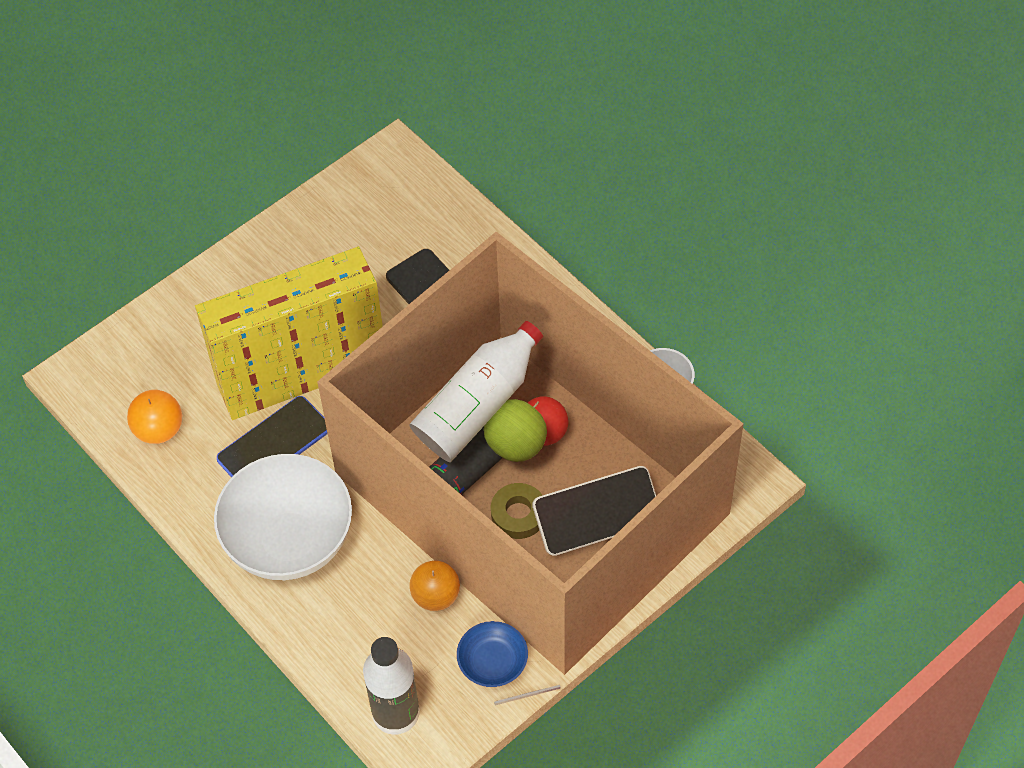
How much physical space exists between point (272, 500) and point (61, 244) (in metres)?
1.240

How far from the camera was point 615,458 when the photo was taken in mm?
2521

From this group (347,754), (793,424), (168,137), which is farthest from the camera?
(168,137)

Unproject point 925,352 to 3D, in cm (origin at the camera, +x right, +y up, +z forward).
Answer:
(70.5, 5.4, 339.0)

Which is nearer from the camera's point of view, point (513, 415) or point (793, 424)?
point (513, 415)

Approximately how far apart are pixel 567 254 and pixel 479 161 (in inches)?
10.37

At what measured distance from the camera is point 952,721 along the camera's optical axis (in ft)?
7.969

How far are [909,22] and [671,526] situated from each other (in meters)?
1.784

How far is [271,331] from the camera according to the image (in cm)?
244.3

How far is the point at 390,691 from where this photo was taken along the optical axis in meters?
2.227

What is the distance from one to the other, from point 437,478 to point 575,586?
0.205 meters

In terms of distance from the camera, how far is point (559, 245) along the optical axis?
3.526 metres

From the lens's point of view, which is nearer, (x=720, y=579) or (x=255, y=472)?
(x=255, y=472)

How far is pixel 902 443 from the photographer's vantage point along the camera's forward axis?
3297 mm

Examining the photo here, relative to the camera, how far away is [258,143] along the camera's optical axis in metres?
3.663

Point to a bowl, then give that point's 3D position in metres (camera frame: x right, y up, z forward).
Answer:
(283,516), at (-0.286, -0.166, 2.486)

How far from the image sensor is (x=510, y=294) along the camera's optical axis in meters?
2.512

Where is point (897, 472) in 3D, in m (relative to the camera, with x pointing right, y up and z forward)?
(0.634, -0.145, 3.268)
